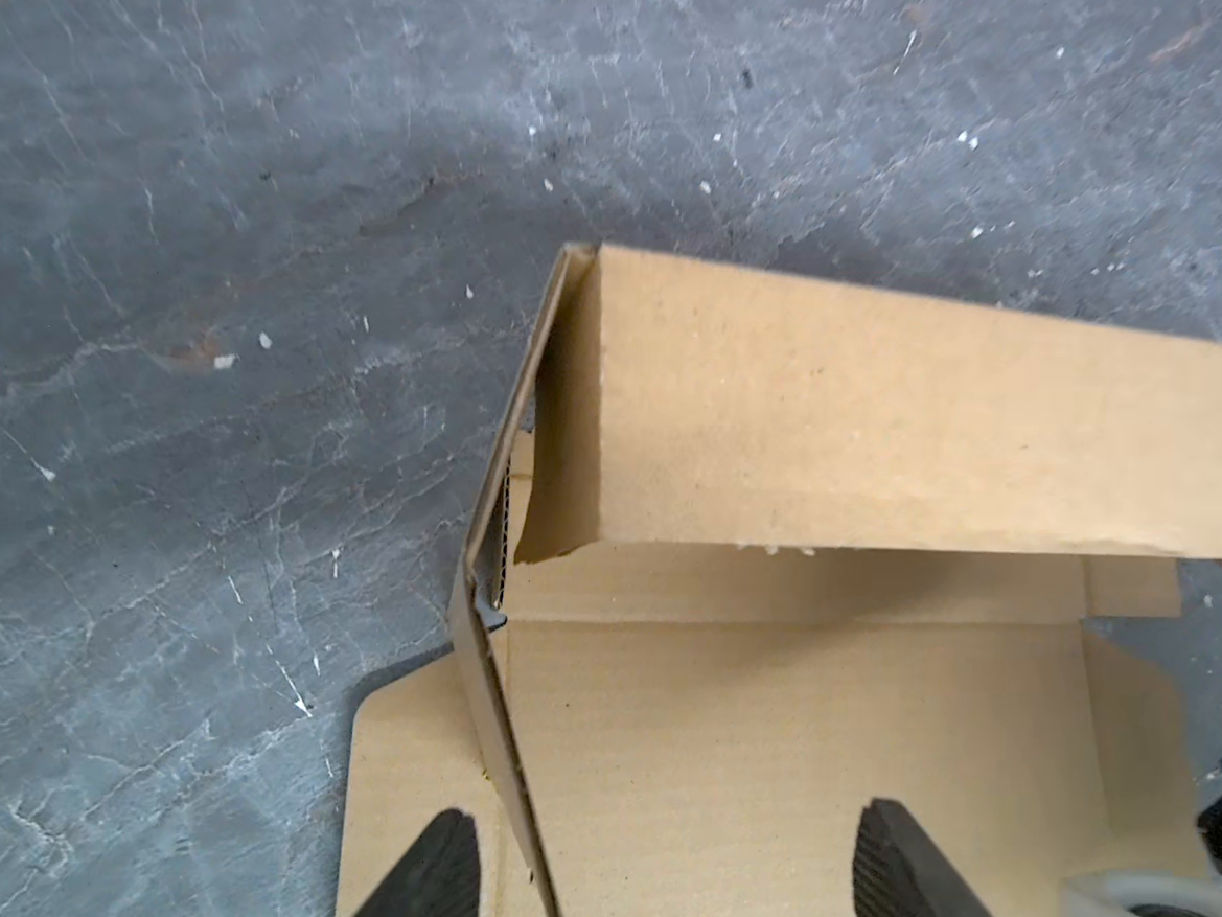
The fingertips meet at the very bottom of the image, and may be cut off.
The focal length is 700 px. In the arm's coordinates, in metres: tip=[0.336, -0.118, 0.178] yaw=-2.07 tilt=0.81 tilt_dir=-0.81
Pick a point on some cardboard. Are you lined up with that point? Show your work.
Cardboard: at (716, 685)
Going straight down, the gripper lands at: (527, 750)
Gap right in the image: about 0.071 m
Gap up in the image: about 0.020 m
Image right, in the arm's axes = (cos(yaw), sin(yaw)) = (cos(-2.07), sin(-2.07)) = (-0.479, -0.878)
Image up, in the arm's axes = (-sin(yaw), cos(yaw)) = (0.878, -0.479)
Move = gap right * image right + gap up * image up = 0.071 * (-0.479, -0.878) + 0.020 * (0.878, -0.479) = (-0.016, -0.072) m
Goal = tip + move = (0.336, -0.118) + (-0.016, -0.072) = (0.320, -0.190) m
Length of the move = sqrt((-0.016)^2 + (-0.072)^2) = 0.074 m
Lined up (within 0.02 m)? 0.074 >= 0.02, so no
